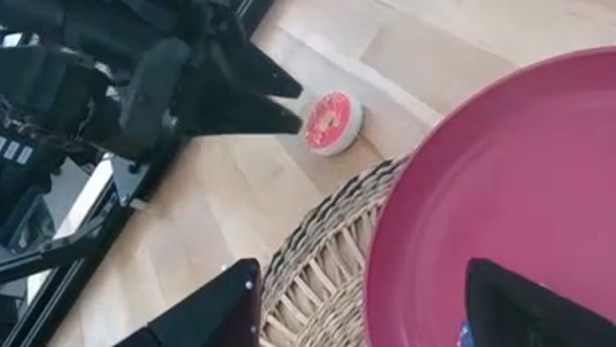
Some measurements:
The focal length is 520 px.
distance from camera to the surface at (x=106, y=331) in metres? 0.547 m
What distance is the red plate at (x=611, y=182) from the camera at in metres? 0.226 m
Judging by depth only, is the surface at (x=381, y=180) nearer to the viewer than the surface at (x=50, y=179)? yes
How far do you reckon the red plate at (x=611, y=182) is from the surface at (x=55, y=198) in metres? 2.374 m
